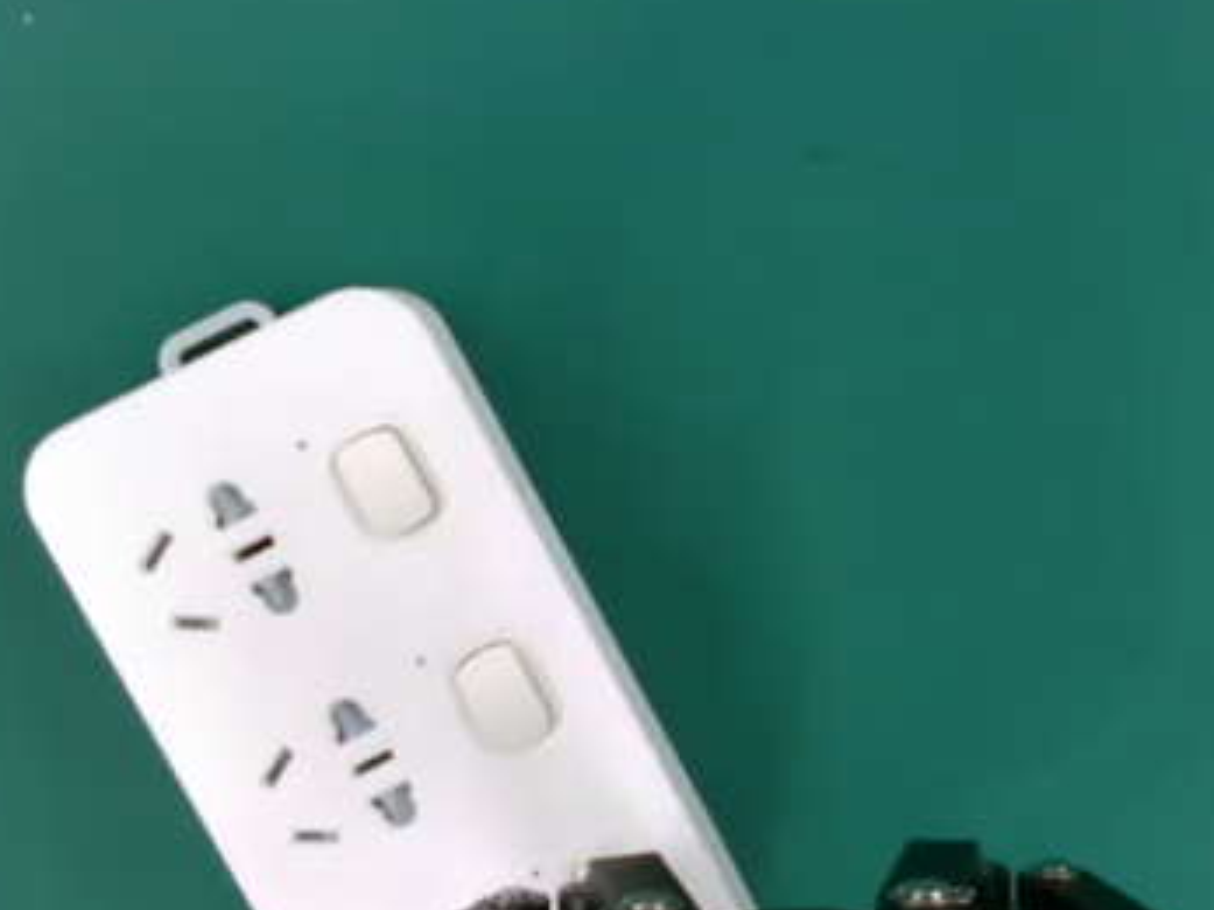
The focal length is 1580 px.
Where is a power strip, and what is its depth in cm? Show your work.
Location: (306, 547)
Edges: (177, 776), (572, 564)
Size in pixels = √((572 − 177)² + (776 − 564)²) = 448 px
True size ≈ 7.6 cm
Depth = focal length × true size / size in pixels = 1580 × 7.6 / 448 = 26.8 cm
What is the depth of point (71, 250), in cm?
29.1
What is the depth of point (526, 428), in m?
0.299
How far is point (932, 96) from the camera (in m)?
0.301
